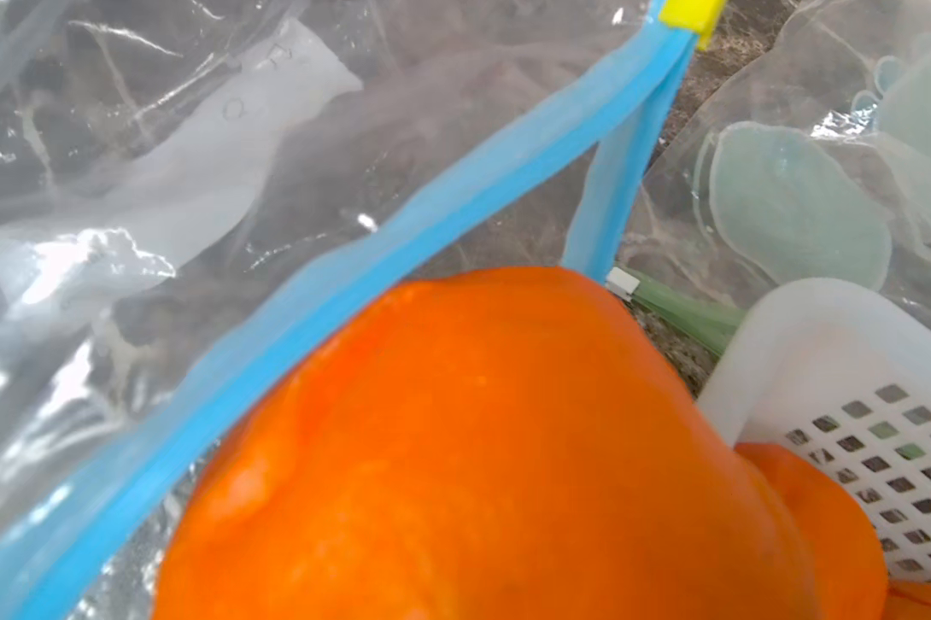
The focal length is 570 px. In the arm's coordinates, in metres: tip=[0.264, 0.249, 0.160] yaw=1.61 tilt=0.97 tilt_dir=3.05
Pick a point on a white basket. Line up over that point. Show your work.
White basket: pixel (821, 332)
Spot straight below the gripper: (421, 558)
Error right in the picture ~ 0.123 m
Error up in the picture ~ 0.062 m
Picture right, in the arm's axes = (cos(yaw), sin(yaw)) = (cos(1.61), sin(1.61)) = (-0.039, 0.999)
Picture up, in the arm's axes = (-sin(yaw), cos(yaw)) = (-0.999, -0.039)
Move = error right * picture right + error up * picture up = 0.123 * (-0.039, 0.999) + 0.062 * (-0.999, -0.039) = (-0.067, 0.120) m
Goal = tip + move = (0.264, 0.249) + (-0.067, 0.120) = (0.197, 0.369) m
Length of the move = sqrt((-0.067)**2 + 0.120**2) = 0.137 m
Lined up already (within 0.02 m)? 0.137 >= 0.02, so no
